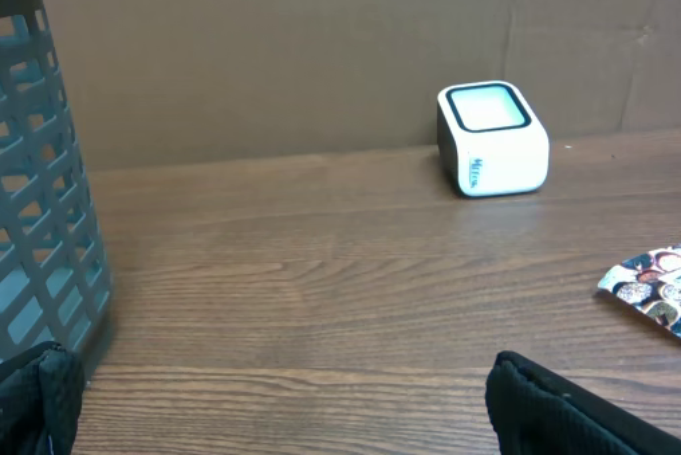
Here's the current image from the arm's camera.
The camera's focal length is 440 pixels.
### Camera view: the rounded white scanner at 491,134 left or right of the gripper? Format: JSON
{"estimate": "right"}

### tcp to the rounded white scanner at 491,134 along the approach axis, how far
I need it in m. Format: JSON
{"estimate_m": 0.362}

